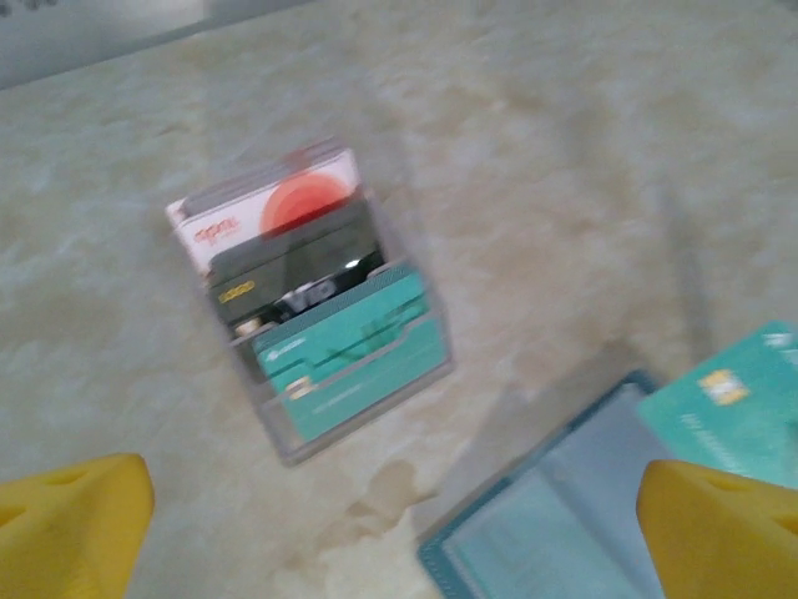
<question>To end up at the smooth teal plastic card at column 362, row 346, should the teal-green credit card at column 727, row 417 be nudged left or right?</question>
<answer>left</answer>
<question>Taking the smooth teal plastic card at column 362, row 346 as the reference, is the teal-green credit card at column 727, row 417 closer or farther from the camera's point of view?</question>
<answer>closer</answer>
